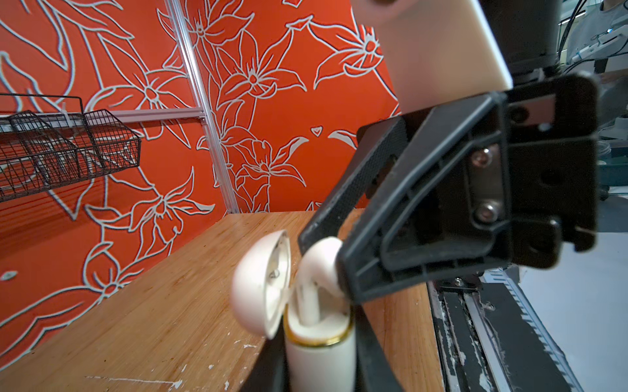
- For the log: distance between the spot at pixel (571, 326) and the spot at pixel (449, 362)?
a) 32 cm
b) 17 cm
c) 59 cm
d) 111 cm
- b
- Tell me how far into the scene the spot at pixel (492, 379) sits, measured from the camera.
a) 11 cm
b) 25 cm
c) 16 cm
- b
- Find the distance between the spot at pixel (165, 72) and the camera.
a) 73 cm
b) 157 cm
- a
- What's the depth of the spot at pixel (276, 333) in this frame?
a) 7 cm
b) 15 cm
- a
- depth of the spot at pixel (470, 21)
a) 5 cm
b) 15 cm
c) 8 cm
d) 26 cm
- c
